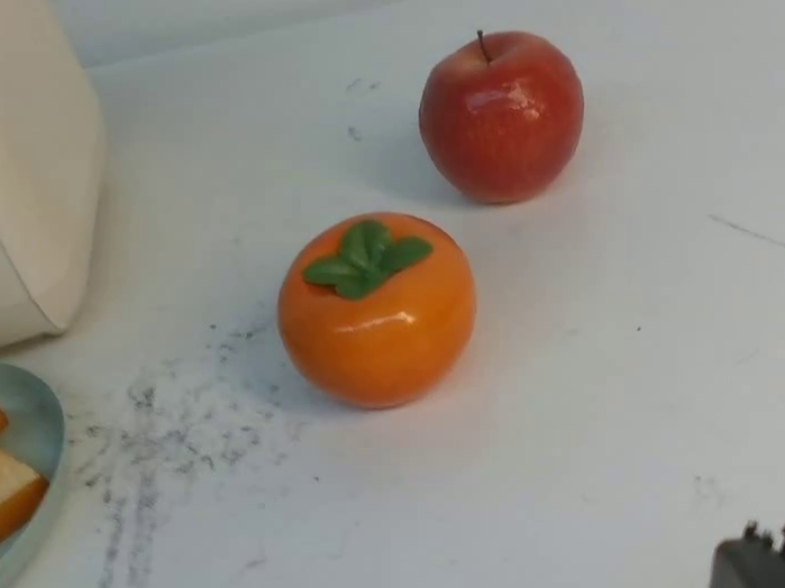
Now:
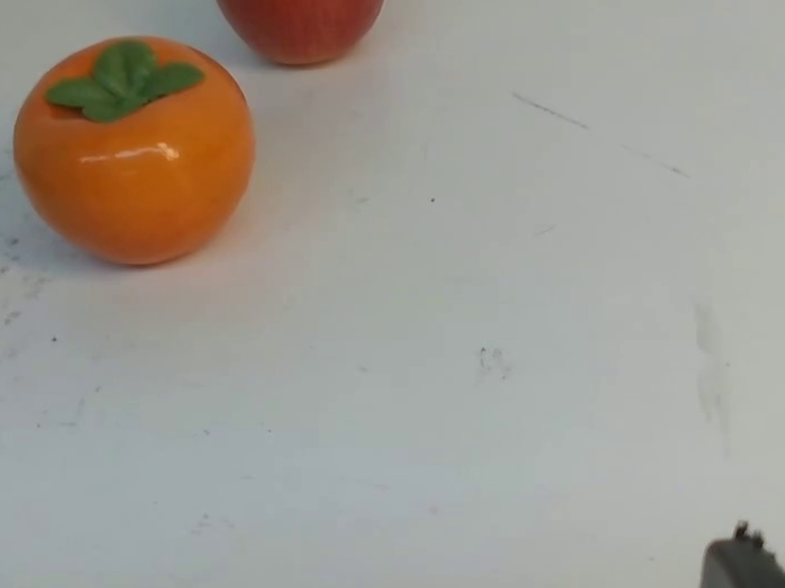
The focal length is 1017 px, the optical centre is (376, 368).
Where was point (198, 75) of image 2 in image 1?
[427, 247]
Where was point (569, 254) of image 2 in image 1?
[775, 379]
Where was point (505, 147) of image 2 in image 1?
[705, 272]
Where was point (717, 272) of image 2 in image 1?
out of view
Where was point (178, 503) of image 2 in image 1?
out of view
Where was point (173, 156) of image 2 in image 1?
[411, 321]
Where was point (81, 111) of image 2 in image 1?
[334, 289]
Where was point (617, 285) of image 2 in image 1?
out of view
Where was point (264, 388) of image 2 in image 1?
[500, 521]
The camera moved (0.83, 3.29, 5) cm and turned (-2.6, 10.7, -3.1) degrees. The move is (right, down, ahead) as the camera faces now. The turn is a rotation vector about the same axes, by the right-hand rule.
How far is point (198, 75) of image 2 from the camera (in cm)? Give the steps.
Match in image 1: (427, 247)
Lens distortion: small
Corrected for the turn = (427, 247) rotated by (2.6, -10.7, 3.1) degrees = (244, 196)
Disparity in y = 196 − 75 = 121 px
Pixels from centre = 196 − 368 = -172 px
Depth = (focal length × move down − pixels from centre × move ahead) / disparity = (1017 × 3.29 − (-172) × 5) / 121 = (3345.93 − (-860)) / 121 = 4205.93 / 121 = 34.8 cm
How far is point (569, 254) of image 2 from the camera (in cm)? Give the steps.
Match in image 1: (775, 379)
Lens distortion: small
Corrected for the turn = (775, 379) rotated by (2.6, -10.7, 3.1) degrees = (569, 349)
Disparity in y = 349 − 254 = 95 px
Pixels from centre = 349 − 368 = -19 px
Depth = (focal length × move down − pixels from centre × move ahead) / disparity = (1017 × 3.29 − (-19) × 5) / 95 = (3345.93 − (-95)) / 95 = 3440.93 / 95 = 36.2 cm
